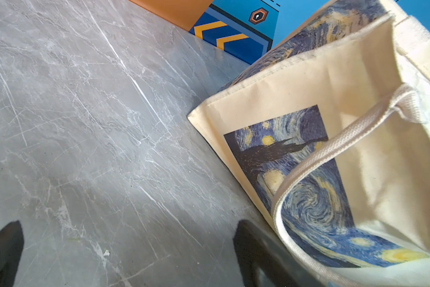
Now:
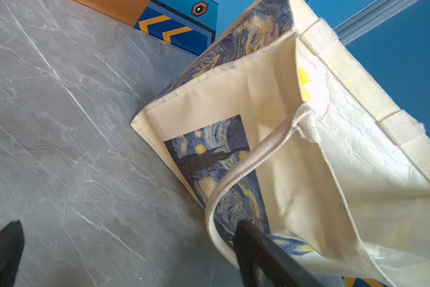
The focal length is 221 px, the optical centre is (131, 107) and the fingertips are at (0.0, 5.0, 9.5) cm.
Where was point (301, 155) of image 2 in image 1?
[397, 141]
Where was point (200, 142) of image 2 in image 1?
[268, 133]
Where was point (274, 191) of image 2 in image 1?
[360, 180]
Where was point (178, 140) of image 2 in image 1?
[241, 131]
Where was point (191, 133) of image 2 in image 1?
[258, 124]
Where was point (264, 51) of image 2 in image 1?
[352, 38]
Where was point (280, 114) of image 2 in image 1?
[369, 101]
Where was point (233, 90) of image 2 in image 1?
[310, 81]
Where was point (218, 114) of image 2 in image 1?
[291, 105]
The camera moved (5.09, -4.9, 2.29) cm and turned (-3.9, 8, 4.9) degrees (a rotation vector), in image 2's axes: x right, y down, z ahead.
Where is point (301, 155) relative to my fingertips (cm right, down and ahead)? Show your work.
In image 1: (397, 141)
Lens distortion: small
With the camera's turn undone = (397, 141) rotated by (3.9, -8, -4.9) degrees = (332, 104)
Disparity in y = 104 - 155 = -51 px
Pixels from centre = 104 - 107 = -3 px
Depth = (focal length · move down - pixels from centre · move ahead) / disparity = (221 · (-4.9) - (-3) · 2.29) / (-51) = (-1082.9 - (-6.87)) / (-51) = -1076.03 / (-51) = 21.1 cm
Right of the camera ≈ 16.3 cm
Down from the camera ≈ 4.2 cm
Offset = (right, down, depth) - fingertips = (16.3, 4.2, 21.1) - (0.0, 5.0, 9.5) = (16.3, -0.8, 11.6) cm
Would the fingertips close on that exact spot? no
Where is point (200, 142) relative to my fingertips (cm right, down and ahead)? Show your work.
In image 1: (268, 133)
Lens distortion: small
With the camera's turn undone = (268, 133) rotated by (3.9, -8, -4.9) degrees = (229, 107)
Disparity in y = 107 - 142 = -35 px
Pixels from centre = 107 - 107 = 0 px
Depth = (focal length · move down - pixels from centre · move ahead) / disparity = (221 · (-4.9) - 0 · 2.29) / (-35) = (-1082.9 - 0) / (-35) = -1082.9 / (-35) = 30.9 cm
Right of the camera ≈ 9.7 cm
Down from the camera ≈ 4.5 cm
Offset = (right, down, depth) - fingertips = (9.7, 4.5, 30.9) - (0.0, 5.0, 9.5) = (9.7, -0.5, 21.4) cm
Would the fingertips close on that exact spot? no
